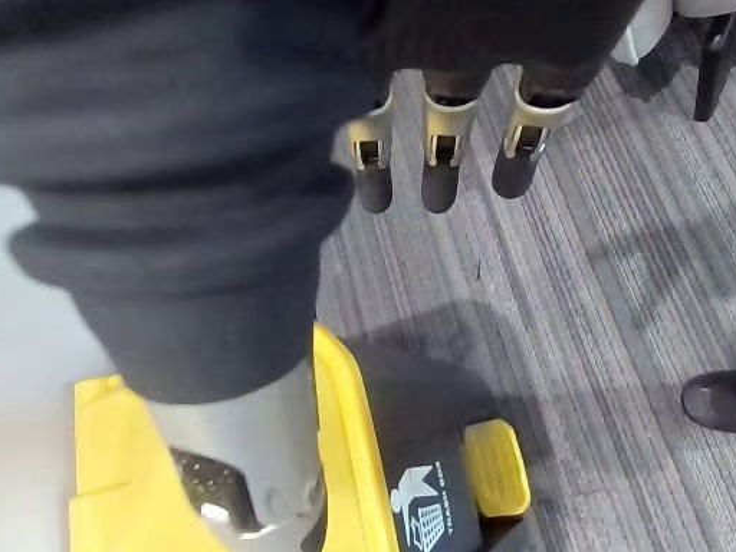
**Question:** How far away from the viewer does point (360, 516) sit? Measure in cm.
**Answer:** 25.5 centimeters

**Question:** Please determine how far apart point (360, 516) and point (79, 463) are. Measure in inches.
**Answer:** 12.8 inches

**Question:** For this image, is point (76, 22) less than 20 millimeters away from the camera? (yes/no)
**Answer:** no

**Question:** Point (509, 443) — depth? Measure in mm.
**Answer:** 556 millimeters

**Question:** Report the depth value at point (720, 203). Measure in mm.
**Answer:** 527 millimeters

